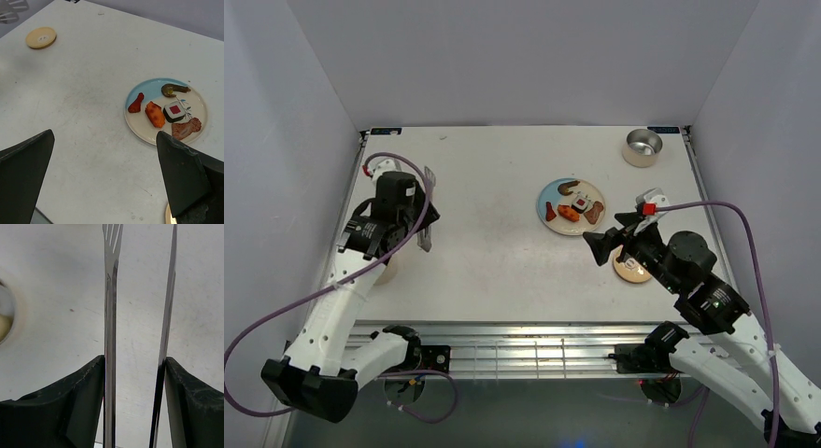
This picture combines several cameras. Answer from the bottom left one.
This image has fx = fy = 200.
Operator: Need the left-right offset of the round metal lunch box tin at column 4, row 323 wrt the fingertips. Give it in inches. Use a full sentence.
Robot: The sideways correction needed to align the end effector with the round metal lunch box tin at column 4, row 323 is 7.7in left.
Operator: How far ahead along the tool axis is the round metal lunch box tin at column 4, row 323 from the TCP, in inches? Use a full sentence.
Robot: The forward distance from the fingertips along the tool axis to the round metal lunch box tin at column 4, row 323 is 4.6in.
